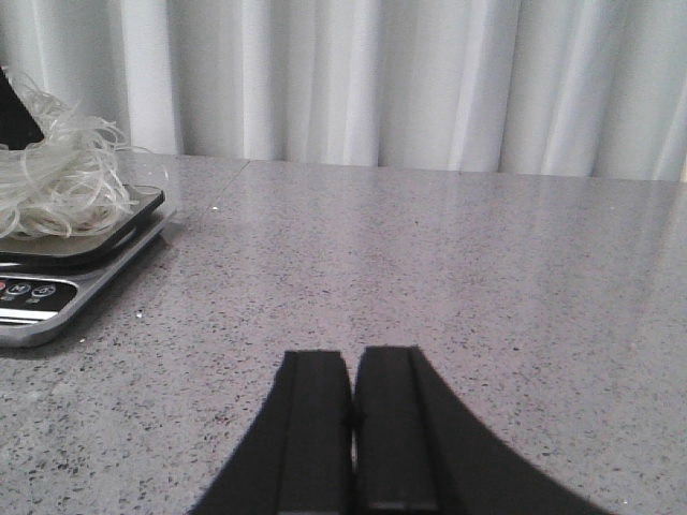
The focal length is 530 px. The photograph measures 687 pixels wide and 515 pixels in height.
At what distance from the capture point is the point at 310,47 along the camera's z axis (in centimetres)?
66.7

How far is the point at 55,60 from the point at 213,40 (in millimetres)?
196

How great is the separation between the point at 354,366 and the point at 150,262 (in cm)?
18.9

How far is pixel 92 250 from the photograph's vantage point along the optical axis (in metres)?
0.324

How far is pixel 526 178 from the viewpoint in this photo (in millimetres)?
680

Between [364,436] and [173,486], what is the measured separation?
0.511ft

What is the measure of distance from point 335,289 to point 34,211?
194 mm

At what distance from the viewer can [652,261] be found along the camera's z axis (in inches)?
17.45

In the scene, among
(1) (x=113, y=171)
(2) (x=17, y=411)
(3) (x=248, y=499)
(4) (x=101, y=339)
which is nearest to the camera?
(3) (x=248, y=499)

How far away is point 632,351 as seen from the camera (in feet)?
1.029

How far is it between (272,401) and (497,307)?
29.2cm

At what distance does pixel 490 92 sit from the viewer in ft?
2.192

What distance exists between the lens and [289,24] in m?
0.657

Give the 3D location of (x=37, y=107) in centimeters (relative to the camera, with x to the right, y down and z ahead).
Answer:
(-20.5, -9.3, 36.0)

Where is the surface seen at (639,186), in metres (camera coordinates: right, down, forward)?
(0.377, -0.074, 0.673)

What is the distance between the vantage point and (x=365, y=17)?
0.631 meters

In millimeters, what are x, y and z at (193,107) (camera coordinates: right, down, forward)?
(-194, -182, 703)

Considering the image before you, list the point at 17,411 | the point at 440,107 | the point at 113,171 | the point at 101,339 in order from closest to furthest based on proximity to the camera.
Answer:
the point at 17,411, the point at 101,339, the point at 113,171, the point at 440,107

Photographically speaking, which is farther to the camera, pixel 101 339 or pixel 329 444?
pixel 101 339

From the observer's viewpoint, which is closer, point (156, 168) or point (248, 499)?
point (248, 499)

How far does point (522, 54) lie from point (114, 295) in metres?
0.560

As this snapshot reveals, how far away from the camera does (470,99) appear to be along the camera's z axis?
0.669m

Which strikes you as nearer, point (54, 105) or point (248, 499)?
point (248, 499)
